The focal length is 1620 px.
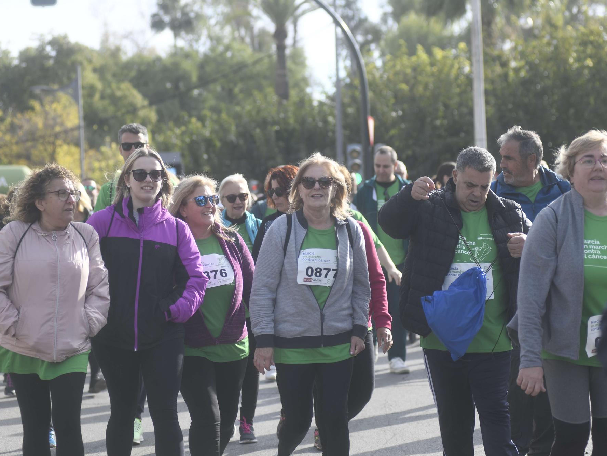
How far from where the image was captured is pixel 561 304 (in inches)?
283

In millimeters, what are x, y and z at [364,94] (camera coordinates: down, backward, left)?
(-2362, -28764, -1084)

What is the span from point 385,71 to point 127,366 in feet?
146

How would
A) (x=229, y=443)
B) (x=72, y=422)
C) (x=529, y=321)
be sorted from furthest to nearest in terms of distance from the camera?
(x=229, y=443)
(x=72, y=422)
(x=529, y=321)

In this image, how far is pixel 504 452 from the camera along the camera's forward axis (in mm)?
8053

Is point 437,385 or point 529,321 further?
point 437,385

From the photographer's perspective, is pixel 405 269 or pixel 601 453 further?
pixel 405 269

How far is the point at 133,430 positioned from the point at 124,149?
14.1 feet

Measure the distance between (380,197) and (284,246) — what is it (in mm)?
8254

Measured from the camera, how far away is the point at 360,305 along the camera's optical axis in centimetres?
887

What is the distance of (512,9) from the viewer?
172 feet

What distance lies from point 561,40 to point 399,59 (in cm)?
733

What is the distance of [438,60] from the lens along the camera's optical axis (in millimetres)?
50899

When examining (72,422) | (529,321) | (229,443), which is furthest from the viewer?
(229,443)

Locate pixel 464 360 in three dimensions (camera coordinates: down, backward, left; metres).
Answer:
(0.68, -8.37, -0.83)

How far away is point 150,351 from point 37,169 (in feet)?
4.02

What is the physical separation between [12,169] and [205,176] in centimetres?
4178

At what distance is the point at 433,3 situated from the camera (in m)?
52.5

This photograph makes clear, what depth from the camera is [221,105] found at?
6210cm

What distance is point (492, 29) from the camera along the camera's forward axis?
2087 inches

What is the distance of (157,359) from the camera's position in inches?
345

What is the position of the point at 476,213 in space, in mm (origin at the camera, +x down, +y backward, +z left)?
(-73, -8498, -904)

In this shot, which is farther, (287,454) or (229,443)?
(229,443)
